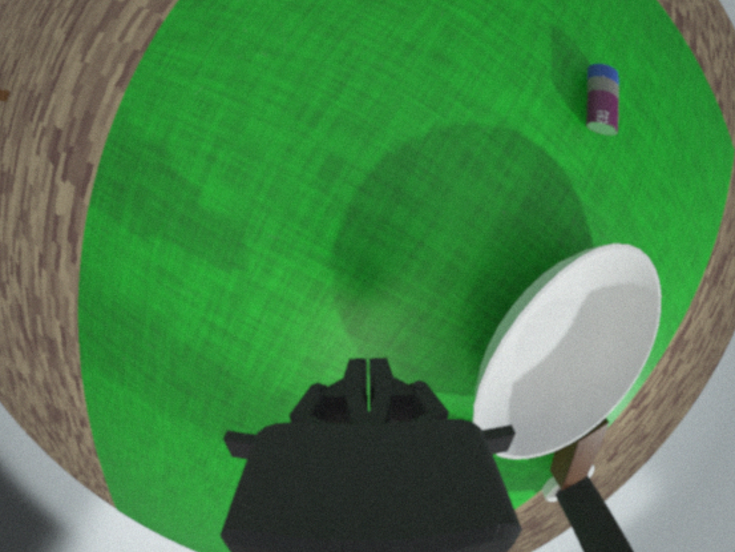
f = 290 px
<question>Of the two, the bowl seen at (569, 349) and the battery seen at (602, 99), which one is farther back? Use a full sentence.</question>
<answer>Out of the bowl seen at (569, 349) and the battery seen at (602, 99), the one further from the camera is the bowl.</answer>
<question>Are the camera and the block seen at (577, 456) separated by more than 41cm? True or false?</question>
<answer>False</answer>
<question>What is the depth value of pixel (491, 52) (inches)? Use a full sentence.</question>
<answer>Measured from the camera, pixel (491, 52) is 5.5in away.</answer>
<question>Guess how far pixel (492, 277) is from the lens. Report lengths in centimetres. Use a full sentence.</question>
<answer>In camera coordinates, pixel (492, 277) has a depth of 18.7cm.</answer>
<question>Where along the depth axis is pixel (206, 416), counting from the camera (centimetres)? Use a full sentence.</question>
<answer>In camera coordinates, pixel (206, 416) has a depth of 21.9cm.</answer>
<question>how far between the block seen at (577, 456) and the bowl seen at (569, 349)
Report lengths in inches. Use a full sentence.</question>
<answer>Measured point to point, the block seen at (577, 456) and the bowl seen at (569, 349) are 5.8in apart.</answer>
